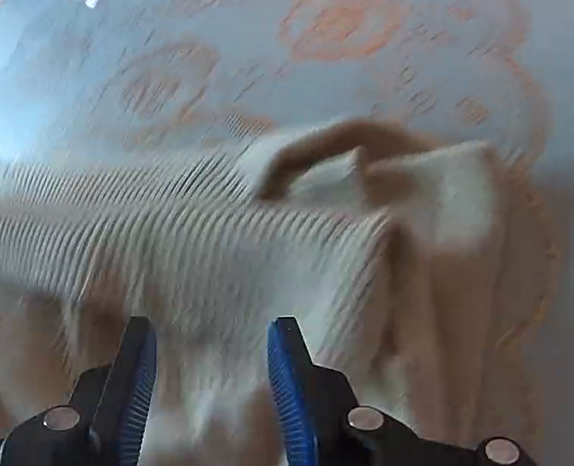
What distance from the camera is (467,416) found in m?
0.17

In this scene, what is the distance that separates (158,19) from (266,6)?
0.12 metres

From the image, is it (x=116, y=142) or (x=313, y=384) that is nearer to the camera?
(x=313, y=384)

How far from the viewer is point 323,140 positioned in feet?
0.74

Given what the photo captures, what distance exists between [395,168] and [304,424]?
0.514ft

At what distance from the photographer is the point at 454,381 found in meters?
0.18

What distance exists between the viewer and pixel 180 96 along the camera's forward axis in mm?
333

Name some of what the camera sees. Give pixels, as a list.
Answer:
- garment [189, 231]

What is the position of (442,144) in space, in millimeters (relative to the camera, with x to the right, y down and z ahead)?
(88, -48, 247)

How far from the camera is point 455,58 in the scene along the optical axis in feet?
0.89

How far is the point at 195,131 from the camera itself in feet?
1.02

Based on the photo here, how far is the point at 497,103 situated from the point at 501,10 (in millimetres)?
90

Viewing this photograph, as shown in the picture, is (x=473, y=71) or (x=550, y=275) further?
(x=473, y=71)

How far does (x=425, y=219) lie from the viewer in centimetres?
20.1

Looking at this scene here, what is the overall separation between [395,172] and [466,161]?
0.116ft

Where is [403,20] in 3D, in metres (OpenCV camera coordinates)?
(0.088, -0.148, 0.299)

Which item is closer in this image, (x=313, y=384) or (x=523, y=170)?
(x=313, y=384)

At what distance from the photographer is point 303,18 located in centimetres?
33.2
